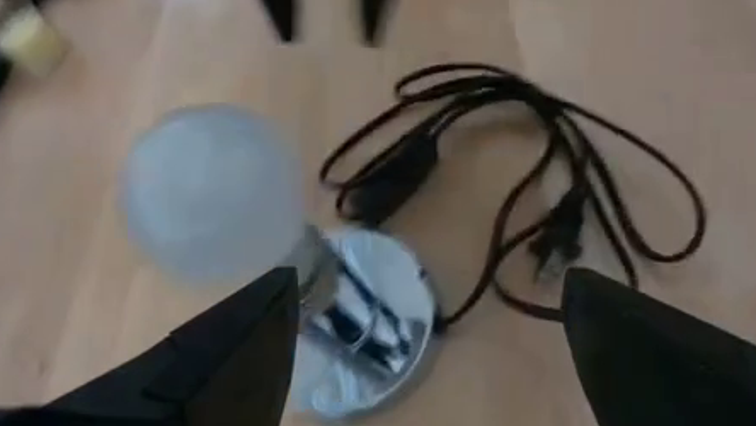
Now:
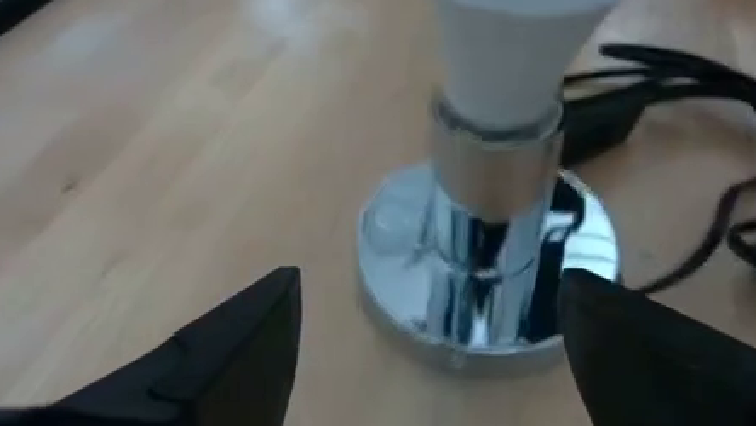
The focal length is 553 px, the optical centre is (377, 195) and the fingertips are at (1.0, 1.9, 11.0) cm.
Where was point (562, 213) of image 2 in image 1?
[383, 277]
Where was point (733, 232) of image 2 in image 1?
[527, 233]
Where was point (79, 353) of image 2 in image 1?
out of view
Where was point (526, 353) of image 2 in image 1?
[387, 396]
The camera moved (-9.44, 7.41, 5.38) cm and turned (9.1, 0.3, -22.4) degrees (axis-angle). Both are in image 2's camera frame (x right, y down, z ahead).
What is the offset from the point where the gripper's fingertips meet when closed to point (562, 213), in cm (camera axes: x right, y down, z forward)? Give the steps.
Same point in image 1: (383, 277)
Lens distortion: small
With the camera's turn undone = (383, 277) rotated by (-9.1, -0.3, 22.4) degrees = (330, 363)
Parallax in x = 330 − 562 = -232 px
Pixels from centre = 330 − 377 = -47 px
Depth = (focal length × move right − pixels from centre × move ahead) ÷ parallax = (553 × (-9.44) − (-47) × 5.38) ÷ (-232) = (-5220.32 − (-252.86)) ÷ (-232) = -4967.46 ÷ (-232) = 21.4 cm
Right of the camera = (x − centre x) × depth ÷ focal length = (562 − 377) × 21.4 ÷ 553 = 7.2 cm
Down from the camera = (y − centre y) × depth ÷ focal length = (213 − 195) × 21.4 ÷ 553 = 0.7 cm
From the fingertips = (right, down, depth) − fingertips = (7.2, 0.7, 21.4) − (1.0, 1.9, 11.0) = (6.2, -1.2, 10.4) cm
Between the fingers? no
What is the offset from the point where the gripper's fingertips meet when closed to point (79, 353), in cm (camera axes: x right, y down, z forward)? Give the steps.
Same point in image 1: out of view, so can't triangulate
Depth by eye ≈ 20.7 cm
Right of the camera ≈ -11.3 cm
Down from the camera ≈ 6.0 cm
From the fingertips = (right, down, depth) − fingertips = (-11.3, 6.0, 20.7) − (1.0, 1.9, 11.0) = (-12.3, 4.1, 9.7) cm
Between the fingers? no
